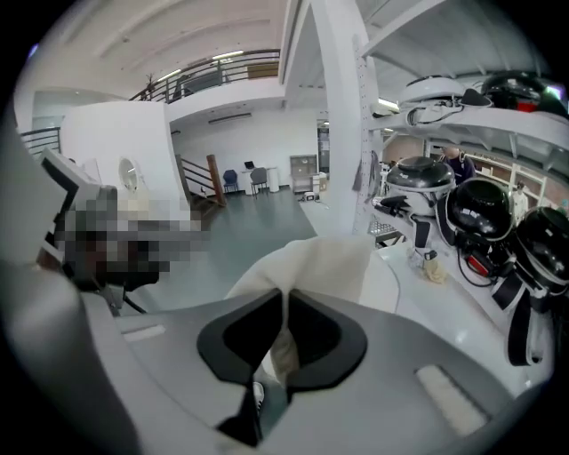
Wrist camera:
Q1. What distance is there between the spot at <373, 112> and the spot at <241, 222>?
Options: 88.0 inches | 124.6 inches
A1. 88.0 inches

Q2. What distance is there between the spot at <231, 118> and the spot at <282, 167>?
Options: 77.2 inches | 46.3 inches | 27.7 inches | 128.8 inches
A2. 77.2 inches

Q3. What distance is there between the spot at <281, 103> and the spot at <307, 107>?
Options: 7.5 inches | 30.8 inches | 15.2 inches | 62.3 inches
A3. 30.8 inches

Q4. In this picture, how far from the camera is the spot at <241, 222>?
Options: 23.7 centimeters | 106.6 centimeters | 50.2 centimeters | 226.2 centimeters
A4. 226.2 centimeters

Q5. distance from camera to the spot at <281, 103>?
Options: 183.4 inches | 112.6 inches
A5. 112.6 inches

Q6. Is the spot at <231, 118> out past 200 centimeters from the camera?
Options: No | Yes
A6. Yes

